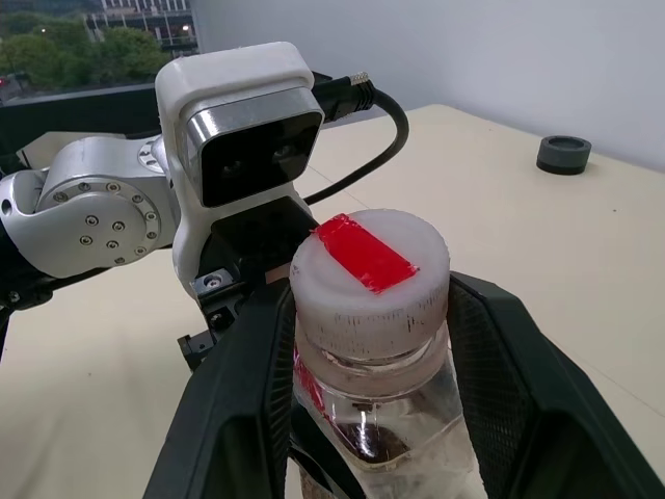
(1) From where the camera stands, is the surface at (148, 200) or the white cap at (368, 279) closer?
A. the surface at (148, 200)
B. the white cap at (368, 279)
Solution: B
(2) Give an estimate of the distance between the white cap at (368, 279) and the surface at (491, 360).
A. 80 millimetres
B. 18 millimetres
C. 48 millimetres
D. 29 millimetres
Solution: D
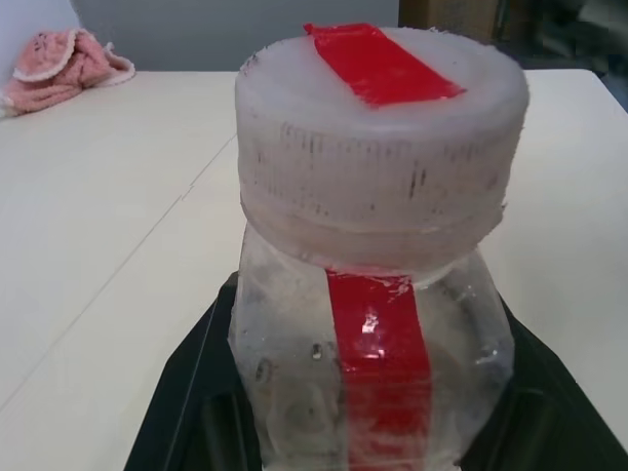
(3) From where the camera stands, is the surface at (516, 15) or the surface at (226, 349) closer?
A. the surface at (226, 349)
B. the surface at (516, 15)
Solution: A
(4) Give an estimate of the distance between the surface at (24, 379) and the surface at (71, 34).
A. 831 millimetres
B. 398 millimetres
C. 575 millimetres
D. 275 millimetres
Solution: C
